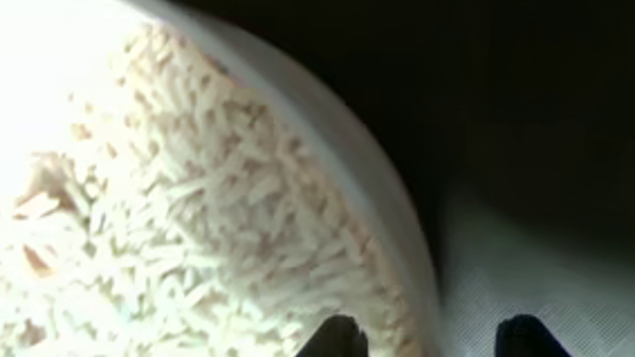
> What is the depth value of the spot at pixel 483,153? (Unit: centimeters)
~11.2 cm
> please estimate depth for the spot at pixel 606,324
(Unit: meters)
~0.113 m
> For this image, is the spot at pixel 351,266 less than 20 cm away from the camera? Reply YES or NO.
YES
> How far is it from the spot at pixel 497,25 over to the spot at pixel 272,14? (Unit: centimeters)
~3.6 cm
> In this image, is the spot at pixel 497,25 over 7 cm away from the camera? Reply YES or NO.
YES
